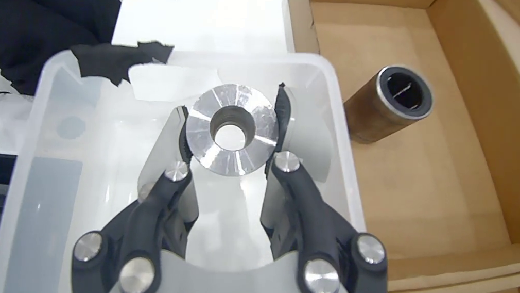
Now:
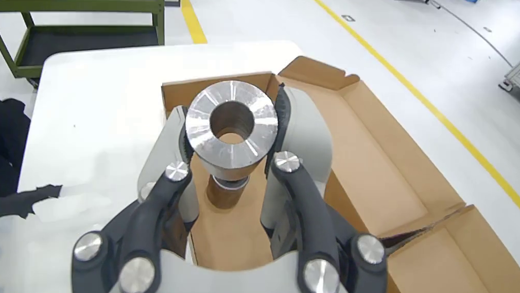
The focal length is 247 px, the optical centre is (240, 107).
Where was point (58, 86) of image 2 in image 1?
out of view
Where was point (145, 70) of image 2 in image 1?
out of view
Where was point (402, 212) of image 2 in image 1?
out of view
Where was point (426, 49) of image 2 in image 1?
out of view
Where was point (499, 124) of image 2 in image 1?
out of view
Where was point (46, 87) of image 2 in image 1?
out of view
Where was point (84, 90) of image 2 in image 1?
out of view
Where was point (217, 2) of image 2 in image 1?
out of view
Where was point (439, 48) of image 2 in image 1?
out of view
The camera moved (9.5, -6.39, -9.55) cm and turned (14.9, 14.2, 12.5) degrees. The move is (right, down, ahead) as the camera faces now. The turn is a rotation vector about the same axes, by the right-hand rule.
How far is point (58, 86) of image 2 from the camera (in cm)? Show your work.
In image 1: out of view, so can't triangulate
Depth by eye: about 45.5 cm
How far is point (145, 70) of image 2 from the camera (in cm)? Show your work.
In image 1: out of view, so can't triangulate
Depth by eye: about 51.4 cm
